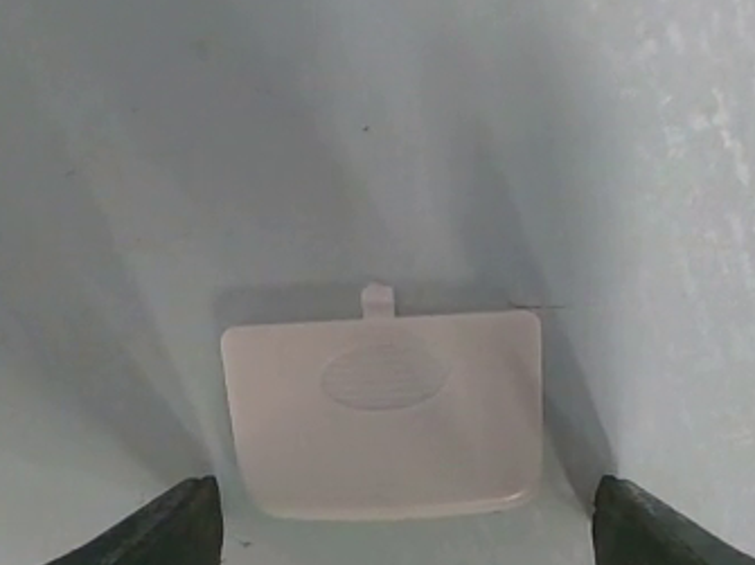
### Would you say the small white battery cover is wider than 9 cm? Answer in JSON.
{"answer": false}

